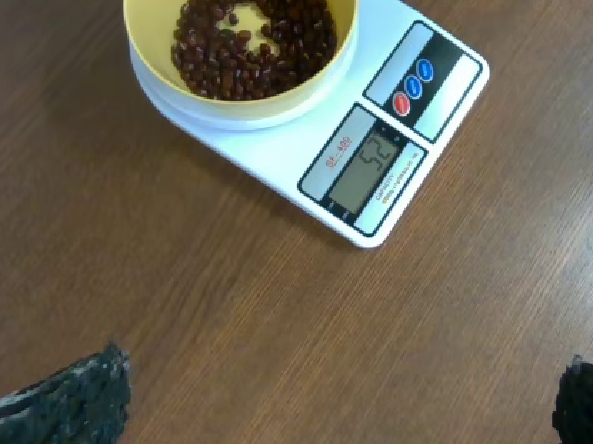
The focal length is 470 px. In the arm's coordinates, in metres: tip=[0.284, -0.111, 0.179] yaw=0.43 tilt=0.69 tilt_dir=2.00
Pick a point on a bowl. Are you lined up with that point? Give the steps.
Bowl: at (240, 36)
Going straight down, the gripper lands at: (349, 349)
Offset right in the image ~ -0.066 m
Offset up in the image ~ 0.182 m
Image right, in the arm's axes = (cos(yaw), sin(yaw)) = (cos(0.43), sin(0.43)) = (0.909, 0.417)
Image up, in the arm's axes = (-sin(yaw), cos(yaw)) = (-0.417, 0.909)
Move = offset right * image right + offset up * image up = -0.066 * (0.909, 0.417) + 0.182 * (-0.417, 0.909) = (-0.136, 0.138) m
New position = tip + move = (0.284, -0.111) + (-0.136, 0.138) = (0.148, 0.027) m
Length of the move = sqrt((-0.136)**2 + 0.138**2) = 0.194 m
Lined up (within 0.02 m)? 0.194 >= 0.02, so no
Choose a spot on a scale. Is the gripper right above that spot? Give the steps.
Scale: at (379, 162)
Going straight down, the gripper lands at: (349, 349)
Offset right in the image ~ 0.017 m
Offset up in the image ~ 0.114 m
Image right, in the arm's axes = (cos(yaw), sin(yaw)) = (cos(0.43), sin(0.43)) = (0.909, 0.417)
Image up, in the arm's axes = (-sin(yaw), cos(yaw)) = (-0.417, 0.909)
Move = offset right * image right + offset up * image up = 0.017 * (0.909, 0.417) + 0.114 * (-0.417, 0.909) = (-0.032, 0.111) m
New position = tip + move = (0.284, -0.111) + (-0.032, 0.111) = (0.252, 0.000) m
Length of the move = sqrt((-0.032)**2 + 0.111**2) = 0.116 m
Lined up (within 0.02 m)? 0.116 >= 0.02, so no
